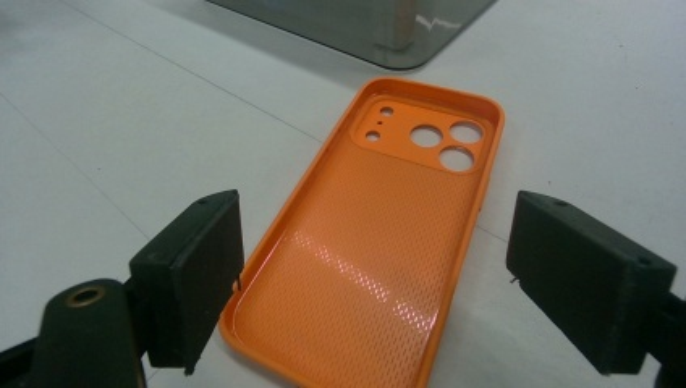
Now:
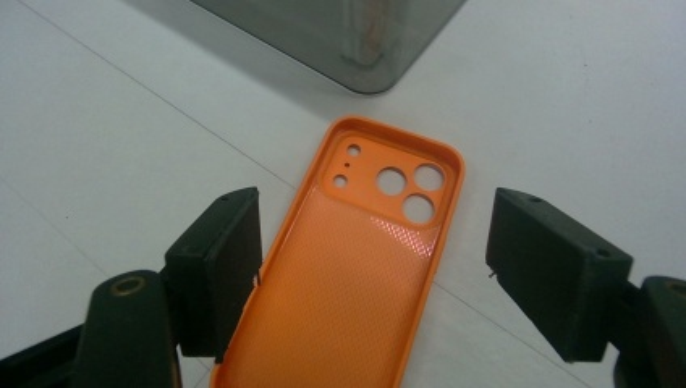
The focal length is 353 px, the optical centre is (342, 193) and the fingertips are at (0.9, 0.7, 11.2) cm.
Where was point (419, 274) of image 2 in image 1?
[458, 218]
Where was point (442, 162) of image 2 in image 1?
[480, 118]
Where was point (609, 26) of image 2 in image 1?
[640, 18]
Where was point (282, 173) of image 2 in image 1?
[312, 132]
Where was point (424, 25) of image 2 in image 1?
[454, 18]
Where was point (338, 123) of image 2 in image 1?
[370, 84]
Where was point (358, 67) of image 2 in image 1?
[390, 50]
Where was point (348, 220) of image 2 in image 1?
[380, 168]
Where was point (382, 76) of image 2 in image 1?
[415, 56]
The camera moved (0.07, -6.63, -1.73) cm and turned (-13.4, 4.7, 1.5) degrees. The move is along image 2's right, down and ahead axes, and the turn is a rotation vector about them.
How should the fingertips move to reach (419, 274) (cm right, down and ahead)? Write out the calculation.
Match in image 1: (458, 218)
Lens distortion: small
With the camera's turn undone = (458, 218) rotated by (13.4, -4.7, -1.5) degrees = (427, 133)
Parallax in y = 133 − 274 = -141 px
Pixels from centre = 133 − 193 = -60 px
Depth = (focal length × move down − pixels from centre × move ahead) ÷ parallax = (353 × (-6.63) − (-60) × (-1.73)) ÷ (-141) = (-2340.39 − 103.8) ÷ (-141) = -2444.19 ÷ (-141) = 17.3 cm
Right of the camera = (x − centre x) × depth ÷ focal length = (419 − 342) × 17.3 ÷ 353 = 3.8 cm
Down from the camera = (y − centre y) × depth ÷ focal length = (274 − 193) × 17.3 ÷ 353 = 4.0 cm
From the fingertips = (right, down, depth) − fingertips = (3.8, 4.0, 17.3) − (0.9, 0.7, 11.2) = (2.9, 3.3, 6.1) cm
Would closing now pinch that exact spot? no
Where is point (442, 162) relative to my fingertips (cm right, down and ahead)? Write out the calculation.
Match in image 1: (480, 118)
Lens distortion: small
With the camera's turn undone = (480, 118) rotated by (13.4, -4.7, -1.5) degrees = (454, 26)
Parallax in y = 26 − 162 = -136 px
Pixels from centre = 26 − 193 = -167 px
Depth = (focal length × move down − pixels from centre × move ahead) ÷ parallax = (353 × (-6.63) − (-167) × (-1.73)) ÷ (-136) = (-2340.39 − 288.91) ÷ (-136) = -2629.3 ÷ (-136) = 19.3 cm
Right of the camera = (x − centre x) × depth ÷ focal length = (442 − 342) × 19.3 ÷ 353 = 5.5 cm
Down from the camera = (y − centre y) × depth ÷ focal length = (162 − 193) × 19.3 ÷ 353 = -1.7 cm
From the fingertips = (right, down, depth) − fingertips = (5.5, -1.7, 19.3) − (0.9, 0.7, 11.2) = (4.6, -2.4, 8.1) cm
Would closing now pinch that exact spot? no
